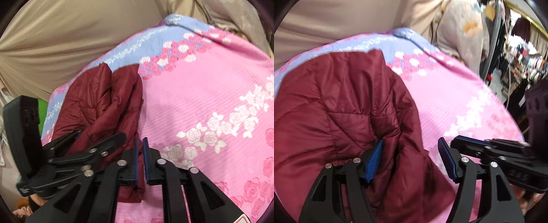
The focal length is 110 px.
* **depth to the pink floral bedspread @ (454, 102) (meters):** 0.262
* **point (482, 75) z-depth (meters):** 0.618
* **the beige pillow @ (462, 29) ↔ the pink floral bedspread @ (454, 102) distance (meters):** 0.409
